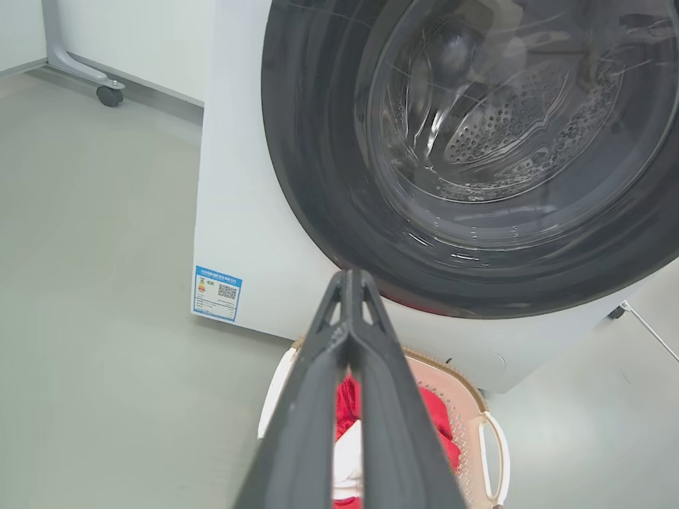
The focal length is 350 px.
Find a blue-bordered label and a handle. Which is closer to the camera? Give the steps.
Blue-bordered label: pixel (218, 287), depth ~ 53.4 cm
Handle: pixel (485, 419), depth ~ 47.9 cm
Depths: 47.9 < 53.4
Closer: handle
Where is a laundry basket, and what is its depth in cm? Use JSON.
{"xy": [438, 379], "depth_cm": 52.2}
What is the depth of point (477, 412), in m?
0.489
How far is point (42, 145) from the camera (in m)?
0.793
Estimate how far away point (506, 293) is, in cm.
45.1
